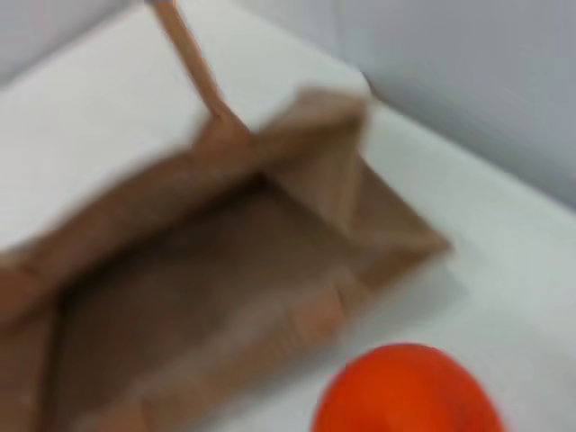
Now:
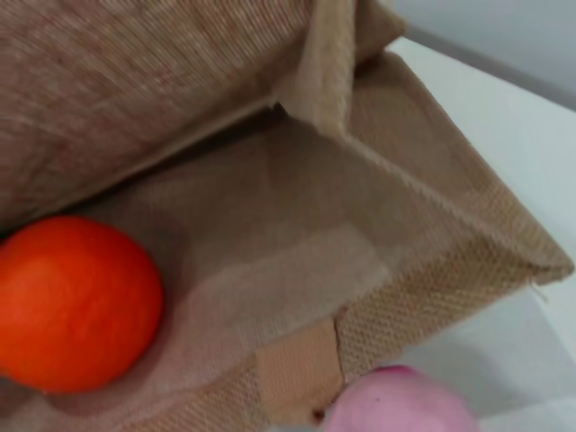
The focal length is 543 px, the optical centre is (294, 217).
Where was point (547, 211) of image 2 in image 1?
[527, 265]
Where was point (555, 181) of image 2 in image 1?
[533, 243]
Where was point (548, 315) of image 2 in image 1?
[524, 339]
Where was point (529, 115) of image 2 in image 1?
[517, 192]
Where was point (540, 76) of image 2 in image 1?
[527, 158]
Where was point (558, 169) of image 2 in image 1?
[536, 234]
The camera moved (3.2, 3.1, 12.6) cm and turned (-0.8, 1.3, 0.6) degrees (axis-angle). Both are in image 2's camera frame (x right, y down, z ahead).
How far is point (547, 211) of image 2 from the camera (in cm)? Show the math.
Match in image 1: (527, 265)
Lens distortion: small
Without the rotation = (527, 265) rotated by (0.8, -1.3, -0.6) degrees = (513, 255)
Parallax in y = 255 - 211 = 44 px
Pixels from centre = 255 - 217 = 38 px
Depth = (focal length × move down - pixels from centre × move ahead) / parallax = (543 × 3.1 - 38 × 12.6) / 44 = (1683.3 - 478.8) / 44 = 1204.5 / 44 = 27.4 cm
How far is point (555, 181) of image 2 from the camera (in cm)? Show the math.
Match in image 1: (533, 243)
Lens distortion: small
Without the rotation = (533, 243) rotated by (0.8, -1.3, -0.6) degrees = (519, 233)
Parallax in y = 233 - 181 = 52 px
Pixels from centre = 233 - 217 = 16 px
Depth = (focal length × move down - pixels from centre × move ahead) / parallax = (543 × 3.1 - 16 × 12.6) / 52 = (1683.3 - 201.6) / 52 = 1481.7 / 52 = 28.5 cm
